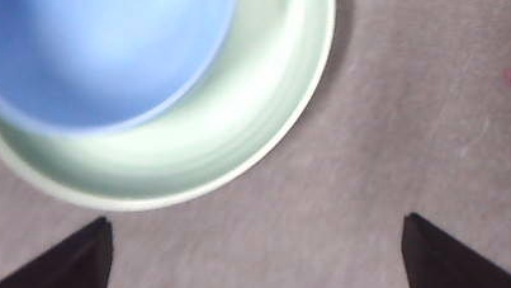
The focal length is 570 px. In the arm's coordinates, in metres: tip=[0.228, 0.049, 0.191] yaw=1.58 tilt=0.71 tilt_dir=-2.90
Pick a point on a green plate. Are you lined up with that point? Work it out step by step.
Green plate: at (161, 163)
Spot straight below the gripper: (321, 263)
Gap right in the picture ~ -0.083 m
Gap up in the picture ~ 0.050 m
Picture right, in the arm's axes = (cos(yaw), sin(yaw)) = (cos(1.58), sin(1.58)) = (-0.009, 1.000)
Picture up, in the arm's axes = (-sin(yaw), cos(yaw)) = (-1.000, -0.009)
Move = gap right * picture right + gap up * picture up = -0.083 * (-0.009, 1.000) + 0.050 * (-1.000, -0.009) = (-0.049, -0.083) m
Target = tip + move = (0.228, 0.049) + (-0.049, -0.083) = (0.179, -0.034) m
Distance to move = sqrt((-0.049)**2 + (-0.083)**2) = 0.096 m
Lined up (within 0.02 m)? 0.096 >= 0.02, so no
